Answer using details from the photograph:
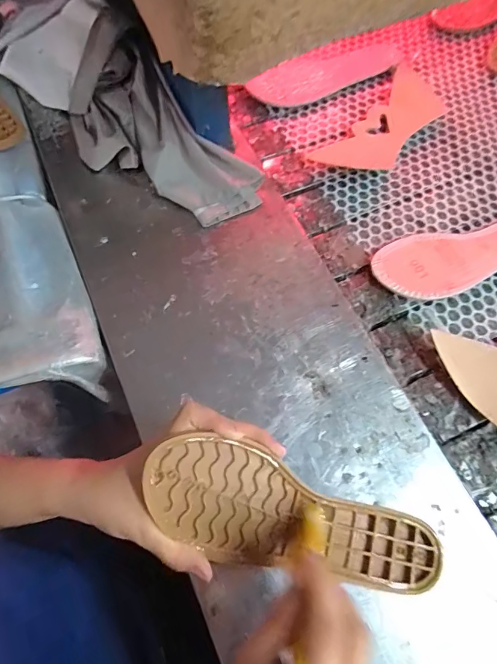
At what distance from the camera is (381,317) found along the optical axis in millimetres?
437

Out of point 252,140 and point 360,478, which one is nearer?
point 360,478

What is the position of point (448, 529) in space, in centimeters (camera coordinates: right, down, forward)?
(16.4, 16.2, 33.1)

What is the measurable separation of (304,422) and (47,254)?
1.036 feet

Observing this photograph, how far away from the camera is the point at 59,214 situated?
461mm

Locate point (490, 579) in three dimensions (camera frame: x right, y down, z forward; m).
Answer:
(0.189, 0.193, 0.317)

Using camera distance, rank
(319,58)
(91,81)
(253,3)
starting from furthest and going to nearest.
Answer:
(319,58)
(91,81)
(253,3)

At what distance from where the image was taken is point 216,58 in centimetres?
36.4

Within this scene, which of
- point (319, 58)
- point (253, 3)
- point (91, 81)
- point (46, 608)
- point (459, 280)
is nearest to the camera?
point (46, 608)

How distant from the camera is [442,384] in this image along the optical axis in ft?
1.325

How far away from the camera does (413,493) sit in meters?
0.342

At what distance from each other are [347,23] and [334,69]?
8.54 inches

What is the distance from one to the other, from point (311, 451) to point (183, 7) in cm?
38.5

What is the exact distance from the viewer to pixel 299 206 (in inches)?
19.38

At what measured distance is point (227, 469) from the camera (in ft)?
0.991

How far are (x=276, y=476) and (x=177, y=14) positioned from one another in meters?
0.388

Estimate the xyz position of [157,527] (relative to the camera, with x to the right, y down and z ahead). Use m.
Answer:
(-0.063, 0.136, 0.282)

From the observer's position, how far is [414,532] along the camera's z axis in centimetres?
31.9

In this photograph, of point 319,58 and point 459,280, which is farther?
point 319,58

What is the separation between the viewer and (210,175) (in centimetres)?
46.1

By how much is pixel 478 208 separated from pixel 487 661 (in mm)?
445

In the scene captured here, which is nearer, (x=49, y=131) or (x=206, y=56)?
(x=206, y=56)

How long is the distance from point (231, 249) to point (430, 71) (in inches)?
16.73
